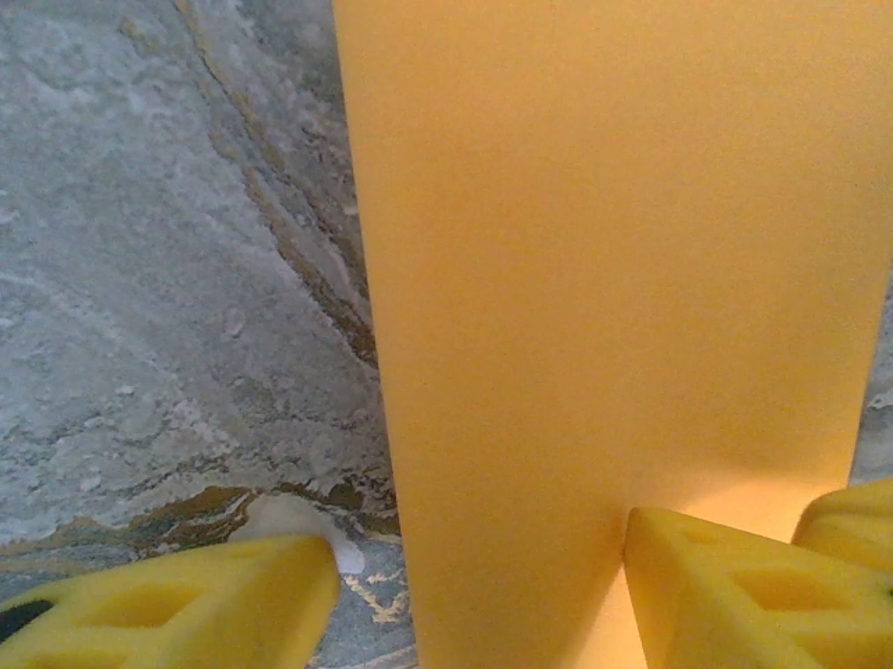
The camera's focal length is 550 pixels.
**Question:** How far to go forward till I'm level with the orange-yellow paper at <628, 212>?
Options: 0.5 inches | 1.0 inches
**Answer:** 0.5 inches

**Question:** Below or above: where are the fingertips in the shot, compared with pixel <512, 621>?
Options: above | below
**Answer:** above

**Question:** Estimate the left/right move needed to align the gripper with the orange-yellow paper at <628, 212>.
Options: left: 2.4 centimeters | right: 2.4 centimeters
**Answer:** right: 2.4 centimeters

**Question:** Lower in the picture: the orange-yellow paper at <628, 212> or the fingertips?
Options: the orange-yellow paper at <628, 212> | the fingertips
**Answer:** the fingertips

